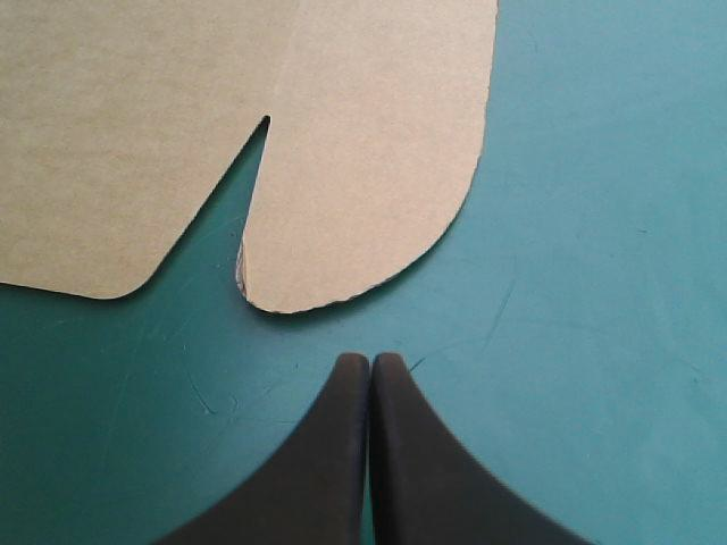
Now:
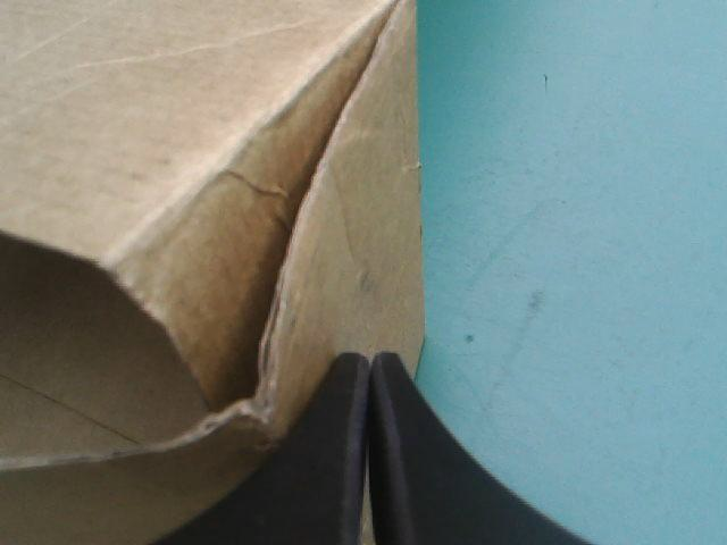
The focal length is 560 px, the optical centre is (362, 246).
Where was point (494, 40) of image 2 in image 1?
out of view
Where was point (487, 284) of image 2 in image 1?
out of view
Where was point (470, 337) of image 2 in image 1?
out of view
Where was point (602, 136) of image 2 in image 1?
out of view
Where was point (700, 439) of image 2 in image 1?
out of view
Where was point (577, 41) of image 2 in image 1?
out of view
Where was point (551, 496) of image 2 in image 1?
out of view
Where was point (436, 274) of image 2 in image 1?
out of view
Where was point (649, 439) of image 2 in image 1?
out of view
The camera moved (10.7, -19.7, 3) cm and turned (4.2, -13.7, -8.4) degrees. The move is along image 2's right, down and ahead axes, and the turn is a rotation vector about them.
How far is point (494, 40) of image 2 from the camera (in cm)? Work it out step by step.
Same point in image 1: out of view, so can't triangulate
Depth by eye ≈ 35.3 cm
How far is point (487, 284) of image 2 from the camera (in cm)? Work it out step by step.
Same point in image 1: out of view, so can't triangulate
Depth by eye ≈ 28.3 cm
